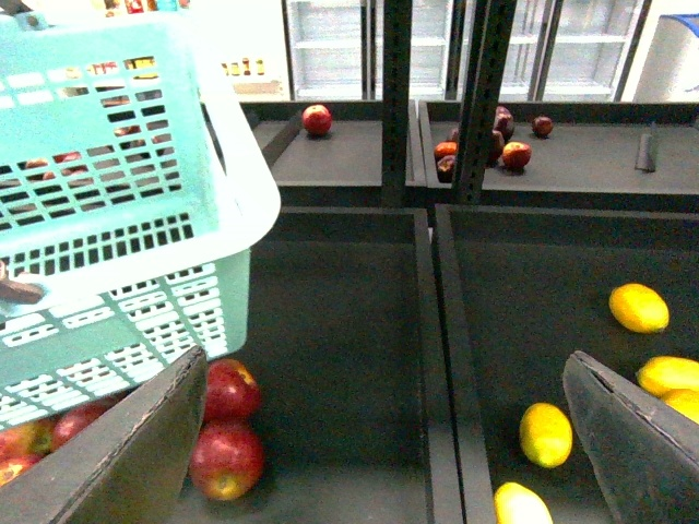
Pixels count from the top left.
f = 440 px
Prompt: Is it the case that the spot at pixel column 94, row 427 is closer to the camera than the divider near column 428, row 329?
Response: yes

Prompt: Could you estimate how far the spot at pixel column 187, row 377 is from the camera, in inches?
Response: 3.4

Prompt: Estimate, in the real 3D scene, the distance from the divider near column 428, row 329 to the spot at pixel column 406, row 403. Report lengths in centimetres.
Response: 11.6

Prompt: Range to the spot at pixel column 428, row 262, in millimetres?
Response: 757

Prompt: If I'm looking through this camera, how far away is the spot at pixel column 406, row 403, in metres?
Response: 0.572

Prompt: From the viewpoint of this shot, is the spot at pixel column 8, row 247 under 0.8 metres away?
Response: yes

